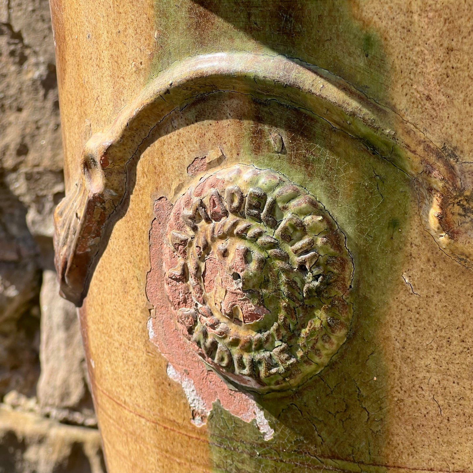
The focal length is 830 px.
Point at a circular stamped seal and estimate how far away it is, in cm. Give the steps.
Position in the image: (258, 278)
Opposite edges: (220, 170), (295, 384)
Size in the image = sqrt((295 - 220)**2 + (384 - 170)**2) = 227 px
Actual size ~ 8.6 cm
Distance from the camera = focal length * actual size / size in the image = 830 * 8.6 / 227 = 31.4 cm
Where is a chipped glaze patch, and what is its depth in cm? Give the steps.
Position in the image: (184, 352)
Opposite edges: (155, 203), (265, 439)
Size in the image = sqrt((265 - 155)**2 + (439 - 203)**2) = 260 px
Actual size ~ 10.8 cm
Distance from the camera = focal length * actual size / size in the image = 830 * 10.8 / 260 = 34.5 cm
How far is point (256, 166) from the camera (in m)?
0.310
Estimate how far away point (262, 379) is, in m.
0.321
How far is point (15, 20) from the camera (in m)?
0.494
